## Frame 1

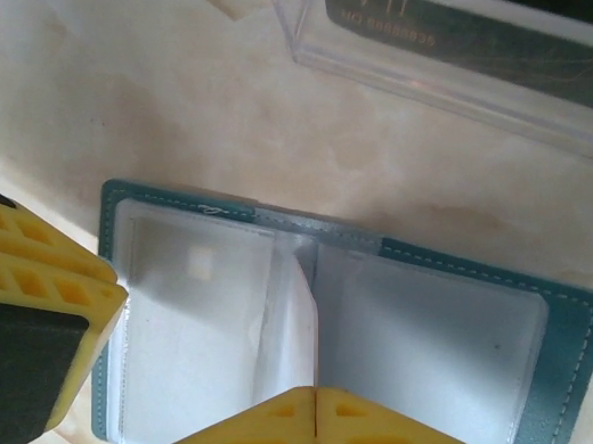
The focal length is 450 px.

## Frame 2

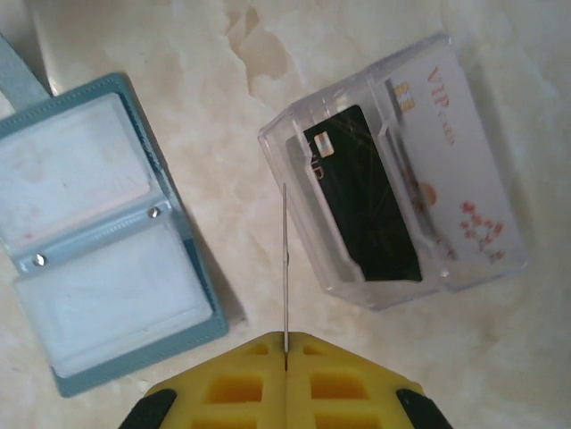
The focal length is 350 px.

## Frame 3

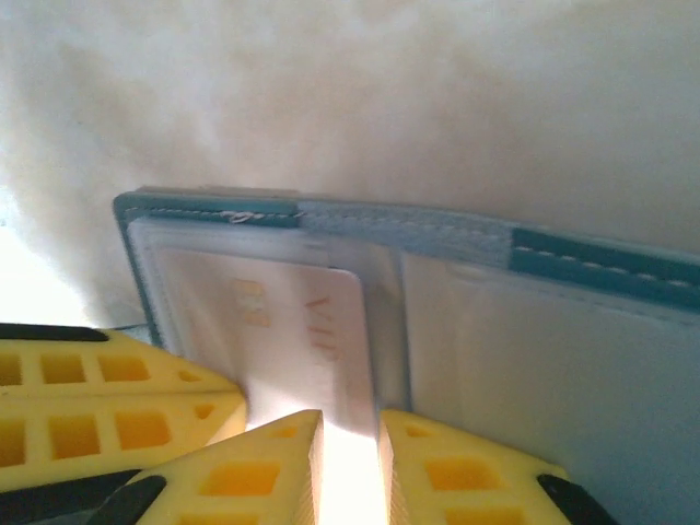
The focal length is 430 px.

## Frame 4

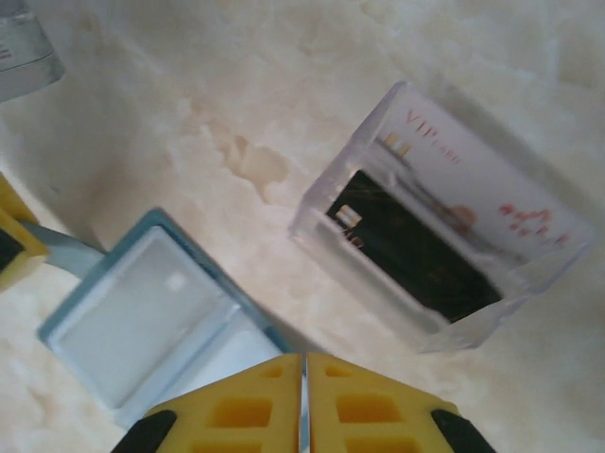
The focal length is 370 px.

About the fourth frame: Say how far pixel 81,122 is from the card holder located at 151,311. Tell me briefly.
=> Straight-line distance, pixel 81,122 to the card holder located at 151,311: 0.129 meters.
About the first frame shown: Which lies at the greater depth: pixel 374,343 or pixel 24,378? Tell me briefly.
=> Of the two, pixel 374,343 and pixel 24,378, the farther is pixel 374,343.
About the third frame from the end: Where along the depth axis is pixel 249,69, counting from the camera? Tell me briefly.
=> Pixel 249,69 is at a depth of 0.193 meters.
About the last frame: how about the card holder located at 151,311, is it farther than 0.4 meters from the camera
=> no
